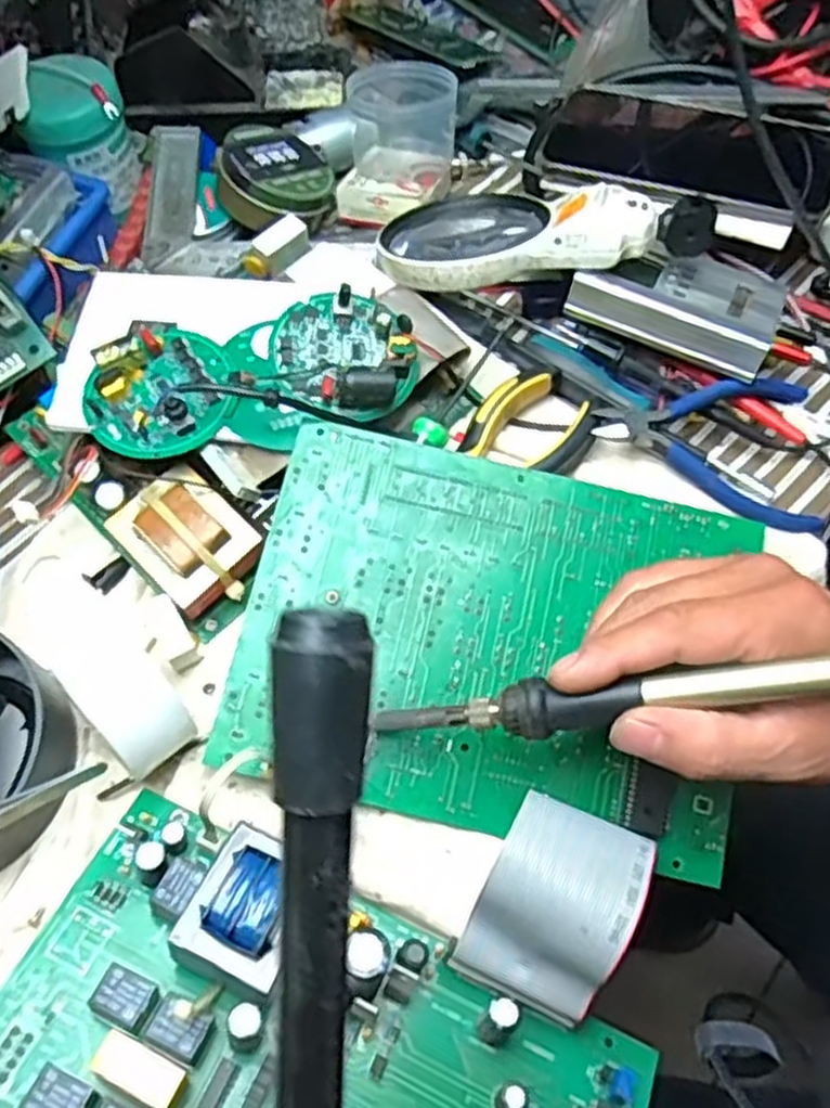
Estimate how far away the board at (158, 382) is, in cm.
39.7
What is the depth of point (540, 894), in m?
0.287
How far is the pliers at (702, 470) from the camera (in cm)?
41.7
